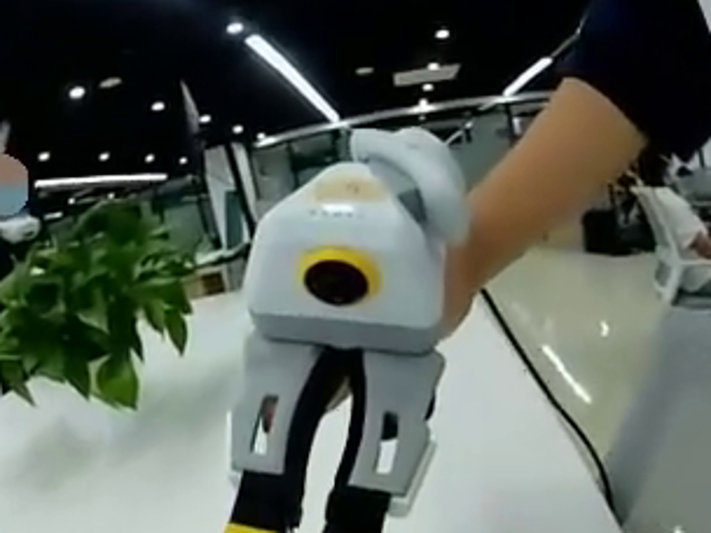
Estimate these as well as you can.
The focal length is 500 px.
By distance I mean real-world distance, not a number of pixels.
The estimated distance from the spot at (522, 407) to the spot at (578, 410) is 1.9 m.
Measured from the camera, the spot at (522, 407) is 0.5 m away.
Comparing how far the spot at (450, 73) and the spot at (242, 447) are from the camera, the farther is the spot at (450, 73).
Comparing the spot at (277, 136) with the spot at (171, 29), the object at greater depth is the spot at (277, 136).
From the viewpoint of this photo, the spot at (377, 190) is 0.2 m away.
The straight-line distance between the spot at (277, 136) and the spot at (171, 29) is 2.3 m.
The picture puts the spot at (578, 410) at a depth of 2.1 m.
